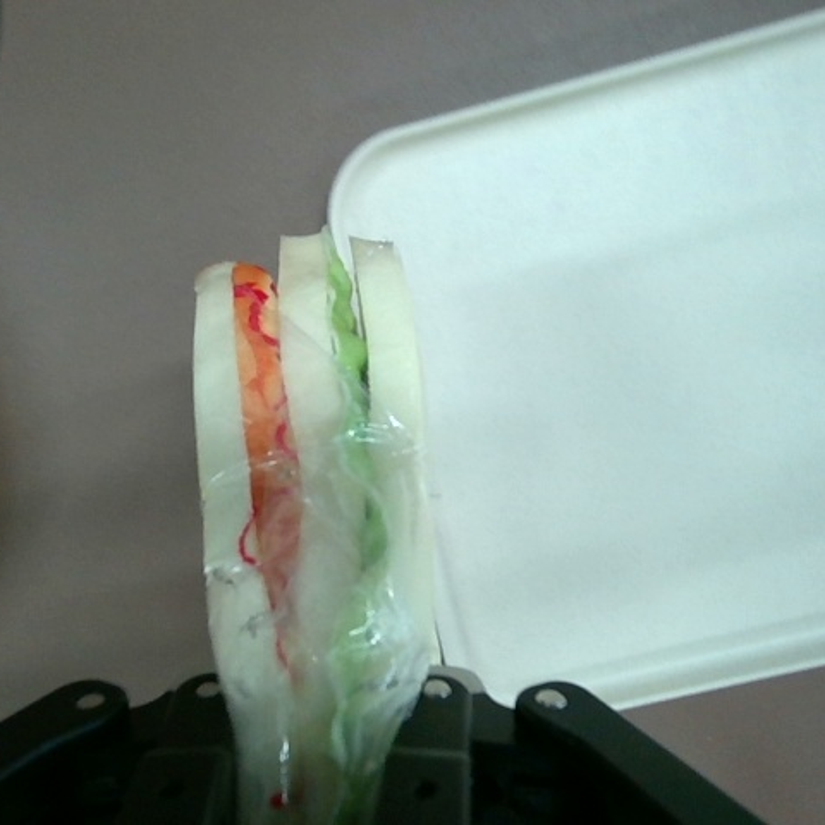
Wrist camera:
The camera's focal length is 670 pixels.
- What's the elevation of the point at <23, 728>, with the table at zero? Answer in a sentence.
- Relative to the table, the height of the point at <23, 728> is 20.2 cm.
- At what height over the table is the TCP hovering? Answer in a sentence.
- The tool tip's height over the table is 13.5 cm.
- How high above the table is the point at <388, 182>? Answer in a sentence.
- Measured up from the table, the point at <388, 182> is at 0.0 cm.
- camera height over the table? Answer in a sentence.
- The lens's height over the table is 28.5 cm.
